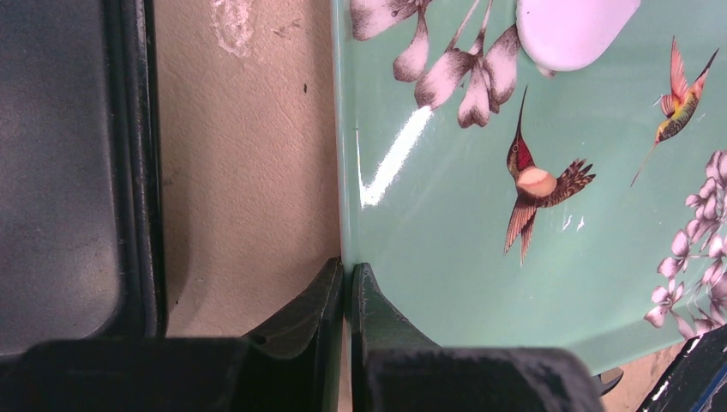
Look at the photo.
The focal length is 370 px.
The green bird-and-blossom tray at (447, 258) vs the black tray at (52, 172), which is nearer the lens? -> The nearer one is the black tray.
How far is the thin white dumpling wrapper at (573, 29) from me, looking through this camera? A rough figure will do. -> Close to 15 centimeters.
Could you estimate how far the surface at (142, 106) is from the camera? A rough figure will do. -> It's roughly 11 centimeters from the lens.
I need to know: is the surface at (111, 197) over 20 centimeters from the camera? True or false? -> False.
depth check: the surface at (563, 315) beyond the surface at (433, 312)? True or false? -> True.
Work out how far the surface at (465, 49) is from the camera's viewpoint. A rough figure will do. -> The surface at (465, 49) sits about 14 centimeters away.
